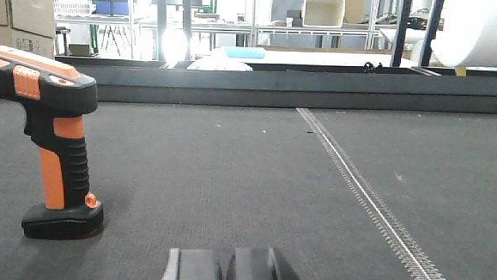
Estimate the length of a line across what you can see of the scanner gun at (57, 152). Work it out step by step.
Actual size ≈ 18.0 cm
Endpoints: (25, 50), (84, 235)
Size in the image = sqrt((84 - 25)^2 + (235 - 50)^2) = 194 px
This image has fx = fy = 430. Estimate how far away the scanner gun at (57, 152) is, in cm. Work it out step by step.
Depth = focal length * actual size / size in the image = 430 * 18.0 / 194 = 39.9 cm
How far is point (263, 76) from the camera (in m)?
0.985
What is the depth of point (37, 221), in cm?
41.6
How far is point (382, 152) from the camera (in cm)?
71.1
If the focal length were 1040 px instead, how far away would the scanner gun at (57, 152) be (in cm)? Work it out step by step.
Depth = focal length * actual size / size in the image = 1040 * 18.0 / 194 = 96.5 cm
